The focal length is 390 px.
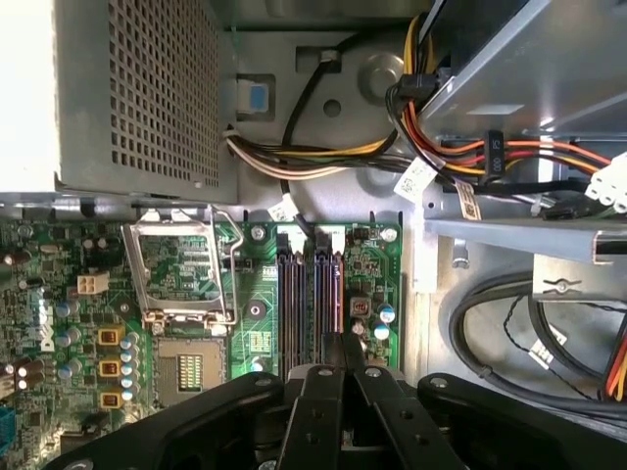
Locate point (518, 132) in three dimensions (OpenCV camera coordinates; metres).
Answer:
(0.102, -0.053, 0.192)

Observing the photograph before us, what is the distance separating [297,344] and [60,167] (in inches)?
6.40

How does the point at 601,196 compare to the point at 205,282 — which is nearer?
the point at 601,196

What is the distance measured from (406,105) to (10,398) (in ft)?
0.890

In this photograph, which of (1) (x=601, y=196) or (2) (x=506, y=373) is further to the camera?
(2) (x=506, y=373)

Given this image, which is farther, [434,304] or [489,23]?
[434,304]

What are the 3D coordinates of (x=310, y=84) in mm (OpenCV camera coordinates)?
(-2, -87, 217)

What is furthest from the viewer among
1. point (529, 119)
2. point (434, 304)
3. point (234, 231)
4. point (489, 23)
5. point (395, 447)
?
point (434, 304)

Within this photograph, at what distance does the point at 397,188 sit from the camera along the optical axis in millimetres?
191

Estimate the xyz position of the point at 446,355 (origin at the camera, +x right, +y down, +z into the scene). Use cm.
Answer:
(7.9, 7.0, 23.1)

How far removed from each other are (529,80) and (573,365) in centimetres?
15.2

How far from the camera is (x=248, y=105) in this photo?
21.9cm

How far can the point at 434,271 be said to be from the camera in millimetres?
219

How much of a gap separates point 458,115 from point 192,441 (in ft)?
0.494

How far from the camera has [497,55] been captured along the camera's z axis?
10.0cm

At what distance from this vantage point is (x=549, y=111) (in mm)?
154

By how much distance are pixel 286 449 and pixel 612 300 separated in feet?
0.555

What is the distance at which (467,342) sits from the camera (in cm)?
23.3

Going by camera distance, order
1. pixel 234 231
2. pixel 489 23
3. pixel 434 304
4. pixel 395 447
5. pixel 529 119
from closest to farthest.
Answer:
pixel 395 447
pixel 489 23
pixel 529 119
pixel 234 231
pixel 434 304

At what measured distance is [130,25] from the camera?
0.097 m

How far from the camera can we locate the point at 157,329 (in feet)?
0.715

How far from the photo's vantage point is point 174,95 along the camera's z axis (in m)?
0.129

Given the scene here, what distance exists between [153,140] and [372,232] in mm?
131
